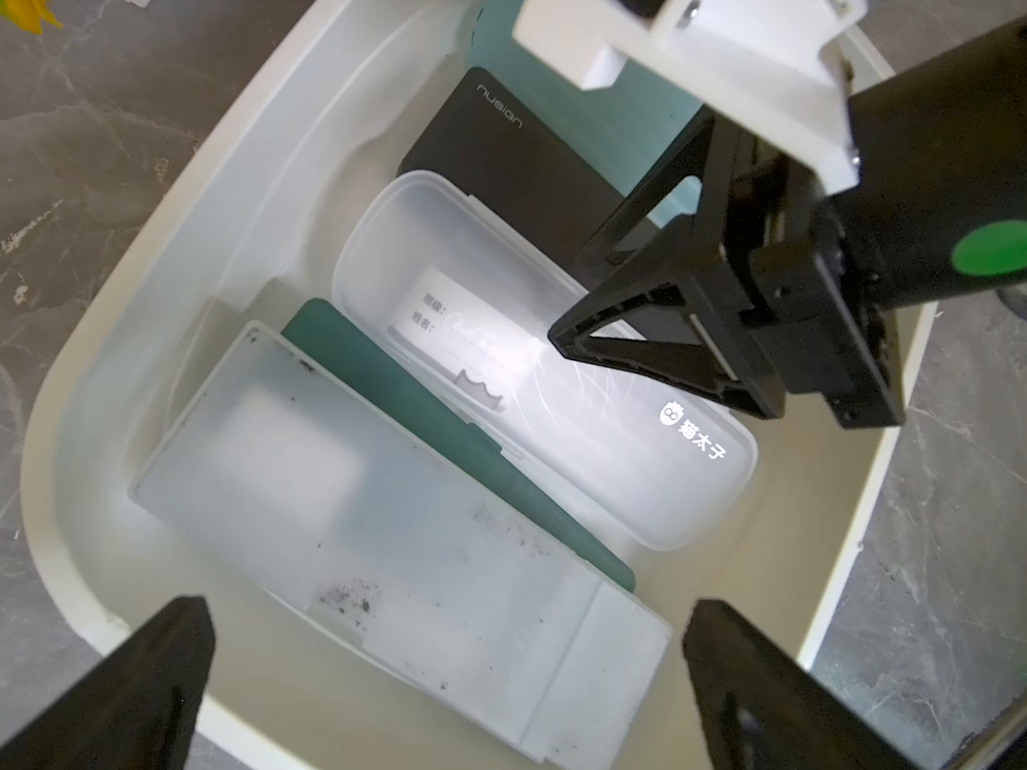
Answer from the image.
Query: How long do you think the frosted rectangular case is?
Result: 20.8cm
